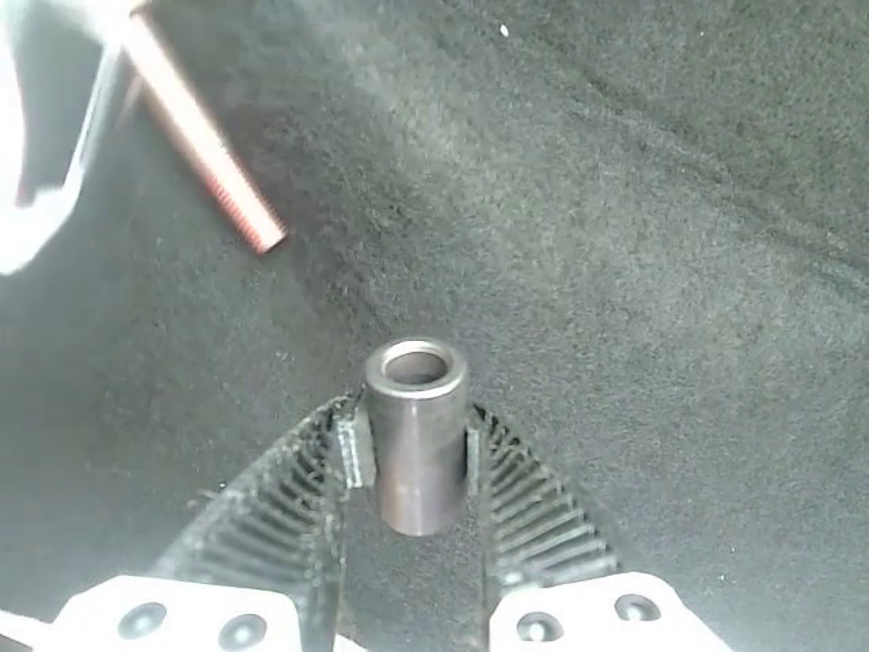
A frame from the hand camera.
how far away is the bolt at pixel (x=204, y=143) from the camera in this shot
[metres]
0.178 metres

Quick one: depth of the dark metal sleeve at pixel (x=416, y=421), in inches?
4.5 inches

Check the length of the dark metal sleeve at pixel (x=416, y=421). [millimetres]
42 millimetres

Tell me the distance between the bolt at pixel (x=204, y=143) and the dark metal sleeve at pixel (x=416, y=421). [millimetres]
115 millimetres

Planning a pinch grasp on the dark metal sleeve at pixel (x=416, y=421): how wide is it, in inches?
0.7 inches

